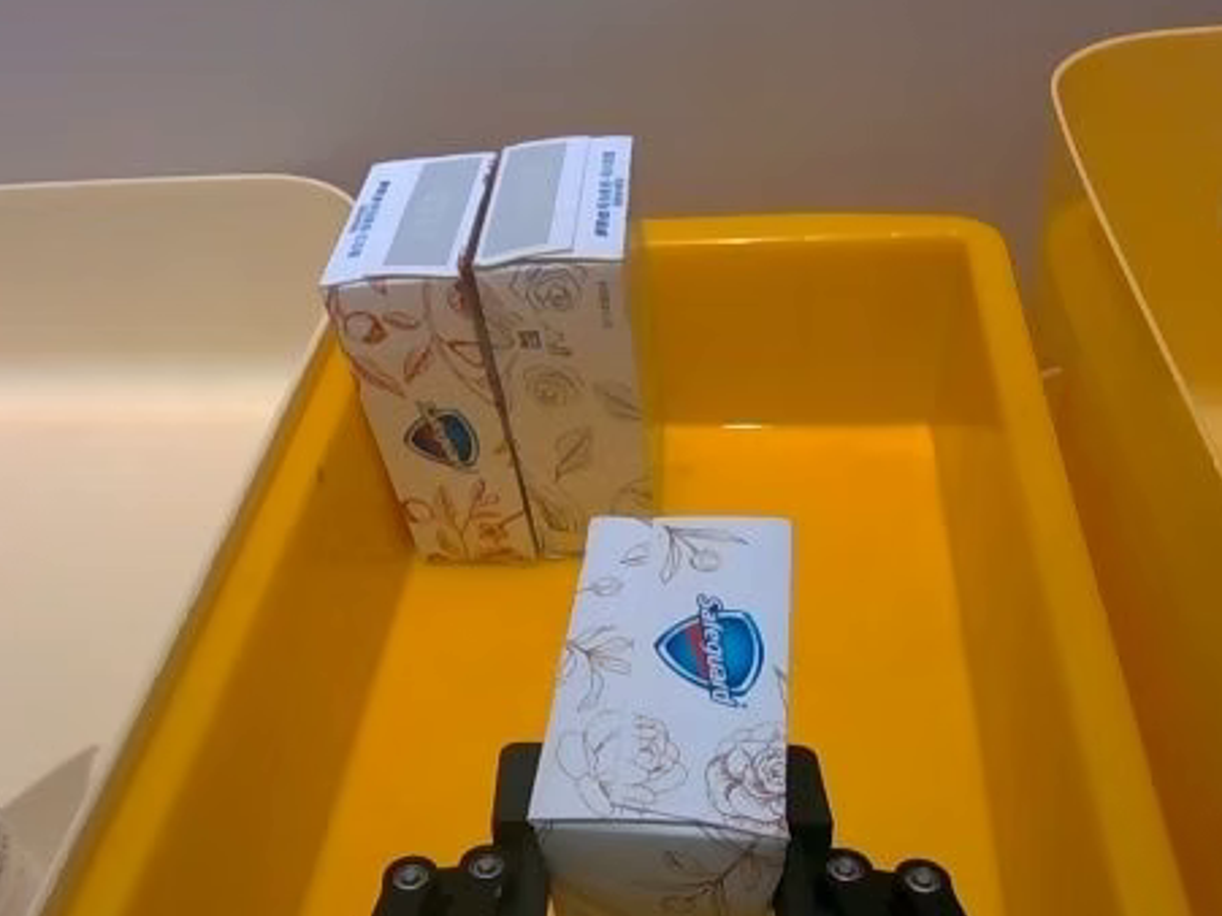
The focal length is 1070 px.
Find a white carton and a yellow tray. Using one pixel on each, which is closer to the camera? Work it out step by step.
White carton: pixel (673, 692), depth ≈ 15.7 cm
Yellow tray: pixel (917, 600), depth ≈ 29.4 cm
Comparison: 15.7 < 29.4
Closer: white carton
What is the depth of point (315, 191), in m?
0.34
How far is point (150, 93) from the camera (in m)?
0.33
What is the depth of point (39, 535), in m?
0.35
